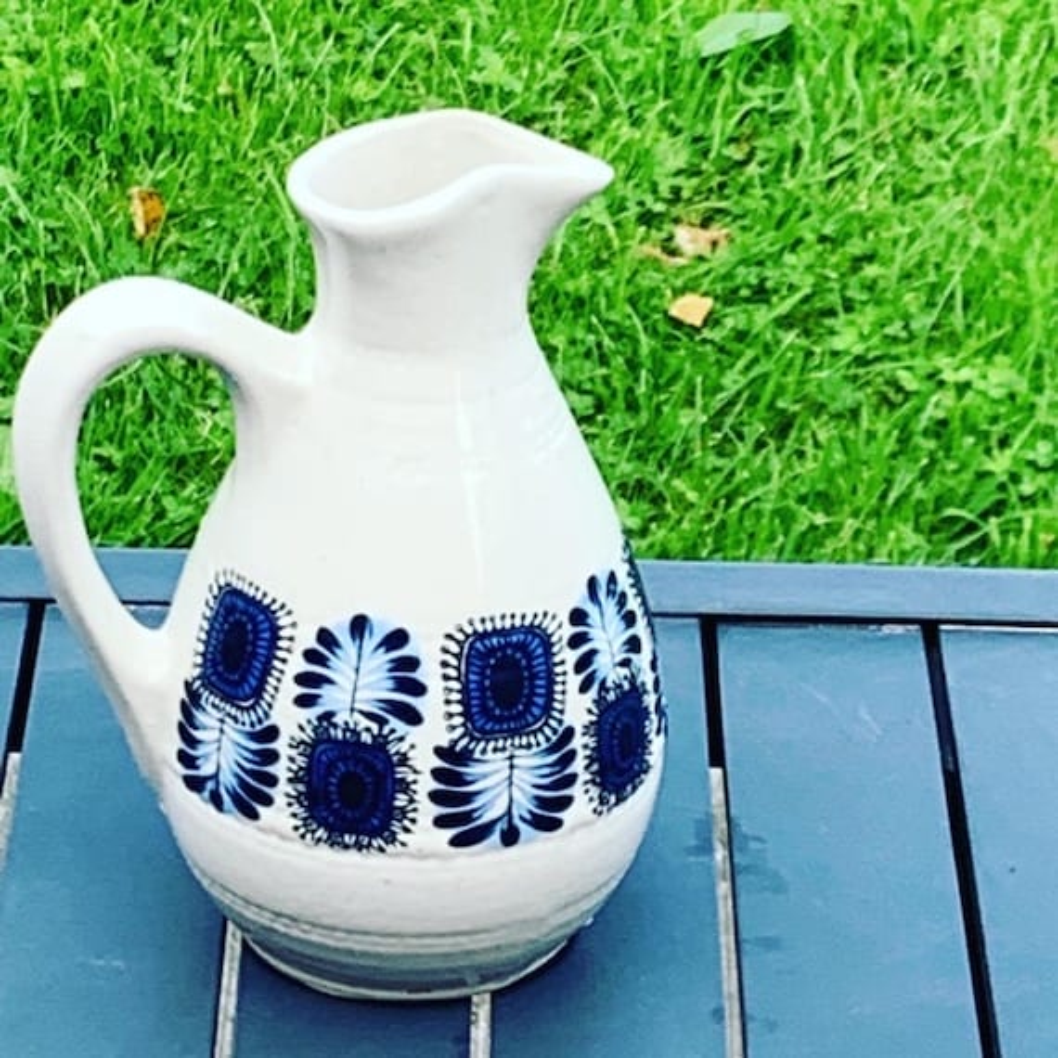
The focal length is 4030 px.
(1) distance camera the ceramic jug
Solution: about 106.4 centimetres
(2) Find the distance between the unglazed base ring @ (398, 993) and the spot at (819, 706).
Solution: about 18.8 centimetres
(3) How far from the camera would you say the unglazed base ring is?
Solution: about 115.3 centimetres
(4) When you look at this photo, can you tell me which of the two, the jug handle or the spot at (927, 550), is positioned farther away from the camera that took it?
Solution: the spot at (927, 550)
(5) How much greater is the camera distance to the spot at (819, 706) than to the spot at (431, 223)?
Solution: about 23.8 centimetres
